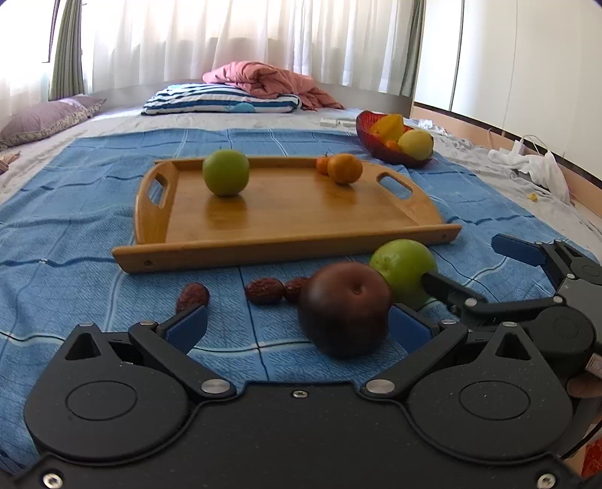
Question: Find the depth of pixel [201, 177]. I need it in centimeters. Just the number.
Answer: 38.9

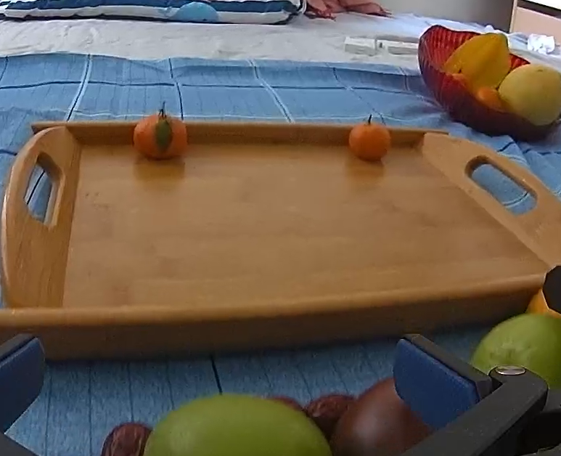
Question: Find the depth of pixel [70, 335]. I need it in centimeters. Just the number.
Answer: 20.8

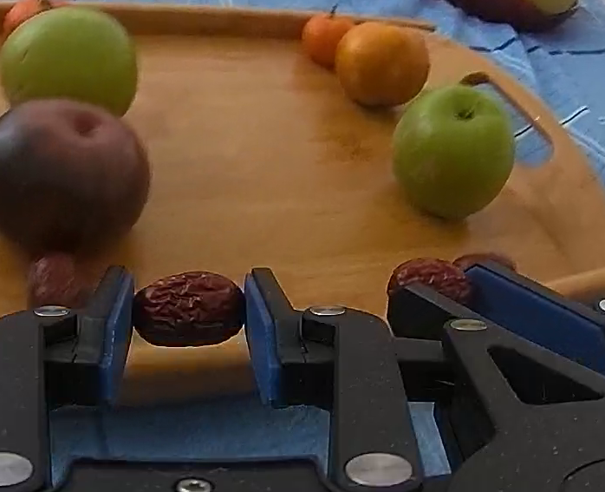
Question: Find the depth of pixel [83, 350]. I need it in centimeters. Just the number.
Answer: 9.7

